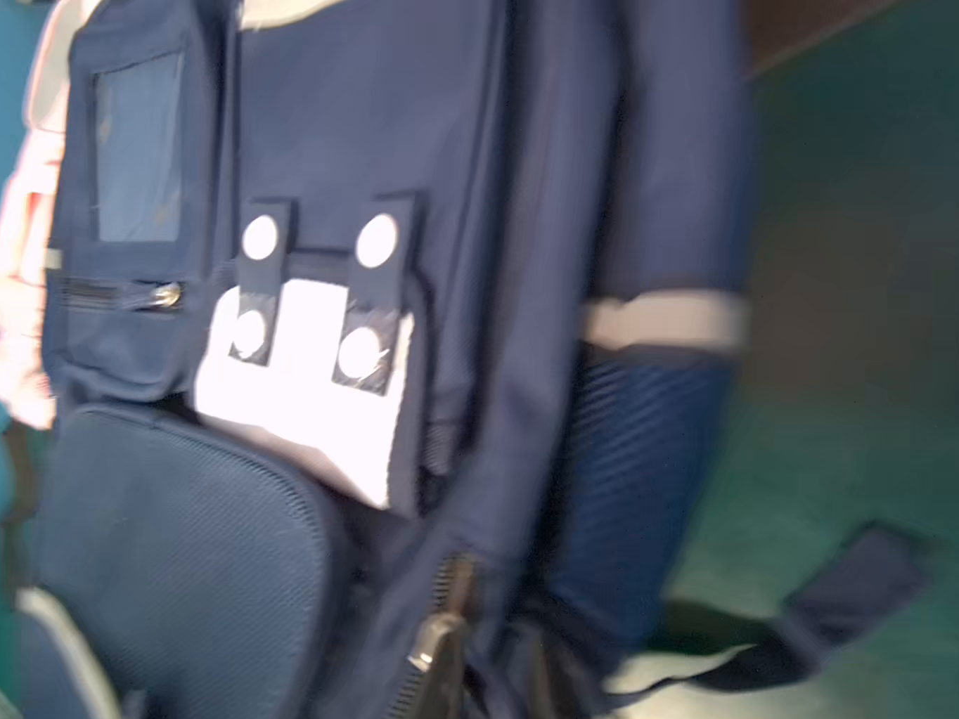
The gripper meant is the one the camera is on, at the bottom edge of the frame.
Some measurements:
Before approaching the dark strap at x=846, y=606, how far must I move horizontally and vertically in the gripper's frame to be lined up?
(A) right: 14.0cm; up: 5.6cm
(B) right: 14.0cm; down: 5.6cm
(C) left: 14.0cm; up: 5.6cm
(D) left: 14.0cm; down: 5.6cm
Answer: (B)
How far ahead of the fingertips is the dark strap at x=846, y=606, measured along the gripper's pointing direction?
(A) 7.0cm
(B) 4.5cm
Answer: (A)
